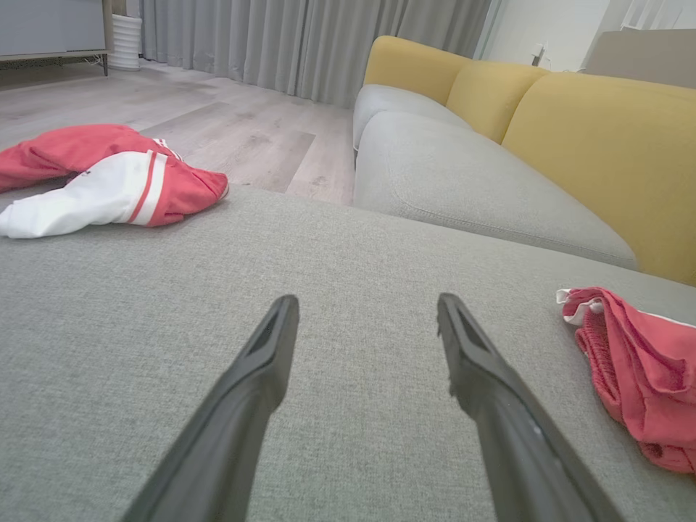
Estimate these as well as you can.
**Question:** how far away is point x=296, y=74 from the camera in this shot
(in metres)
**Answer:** That's 3.454 metres.

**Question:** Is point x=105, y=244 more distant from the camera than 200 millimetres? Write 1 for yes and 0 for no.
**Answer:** 1

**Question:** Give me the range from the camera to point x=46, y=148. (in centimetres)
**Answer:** It's roughly 33.5 centimetres from the lens.

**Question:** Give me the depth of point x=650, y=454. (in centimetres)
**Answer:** Estimated at 19.4 centimetres.

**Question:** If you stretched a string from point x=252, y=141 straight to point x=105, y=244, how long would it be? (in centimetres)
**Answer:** The distance is about 176.8 centimetres.

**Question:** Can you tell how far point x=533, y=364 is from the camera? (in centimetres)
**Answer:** Approximately 24.9 centimetres.

